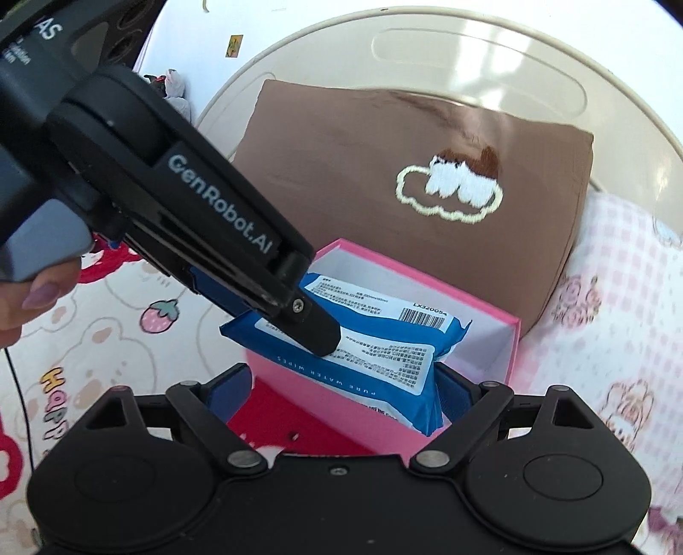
[request] How far from the camera would you say point (385, 446) is?
[reply] Approximately 29.6 cm
[request] How far from point (377, 112) is point (422, 159)?
[reply] Approximately 12.6 cm
[request] Nearer to camera: point (139, 62), or point (377, 112)?
[reply] Point (377, 112)
[request] Distance of point (397, 28) relative to point (385, 446)?
[reply] Approximately 65.0 cm
[request] Measure how much further back point (397, 28) is relative to point (160, 373).
[reply] Approximately 7.6 cm
